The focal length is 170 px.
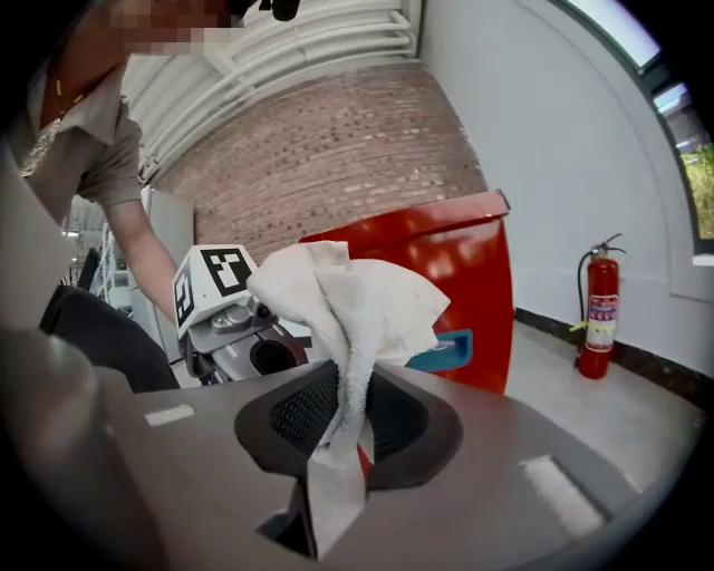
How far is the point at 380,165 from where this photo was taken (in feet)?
3.58

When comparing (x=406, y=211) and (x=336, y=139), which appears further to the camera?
(x=336, y=139)

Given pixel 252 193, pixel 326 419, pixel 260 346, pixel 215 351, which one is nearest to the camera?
pixel 326 419

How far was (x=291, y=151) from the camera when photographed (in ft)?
3.83

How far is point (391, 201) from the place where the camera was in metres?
1.11

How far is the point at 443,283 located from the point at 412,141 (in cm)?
143.7

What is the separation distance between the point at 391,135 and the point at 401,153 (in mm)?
185

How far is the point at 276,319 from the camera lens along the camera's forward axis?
185 millimetres

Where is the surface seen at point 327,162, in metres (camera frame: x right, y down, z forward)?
(-0.202, -0.903, 1.140)

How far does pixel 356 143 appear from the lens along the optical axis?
109.7 cm

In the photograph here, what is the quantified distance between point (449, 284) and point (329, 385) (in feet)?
0.42

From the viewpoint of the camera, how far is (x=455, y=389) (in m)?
0.06

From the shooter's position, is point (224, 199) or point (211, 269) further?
point (224, 199)

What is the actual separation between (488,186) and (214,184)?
8.093ft

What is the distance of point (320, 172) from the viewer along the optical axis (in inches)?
45.44

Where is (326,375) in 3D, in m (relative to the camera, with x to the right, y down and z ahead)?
(-0.015, 0.053, 0.086)

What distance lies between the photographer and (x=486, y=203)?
0.403 ft

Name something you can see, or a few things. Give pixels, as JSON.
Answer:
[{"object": "cloth", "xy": [351, 307]}]
